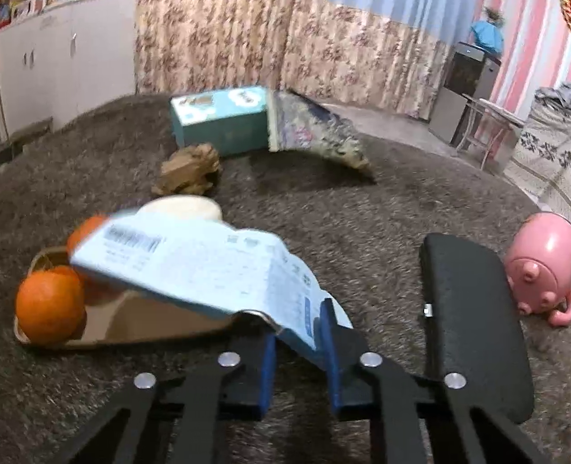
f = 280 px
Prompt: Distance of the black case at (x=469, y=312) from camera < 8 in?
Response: yes

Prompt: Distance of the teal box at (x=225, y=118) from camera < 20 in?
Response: yes

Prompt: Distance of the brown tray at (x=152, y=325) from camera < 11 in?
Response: yes

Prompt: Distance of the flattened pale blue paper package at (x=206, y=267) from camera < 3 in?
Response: no

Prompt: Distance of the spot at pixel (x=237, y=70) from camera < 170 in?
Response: yes

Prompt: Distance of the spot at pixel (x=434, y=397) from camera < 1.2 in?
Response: no

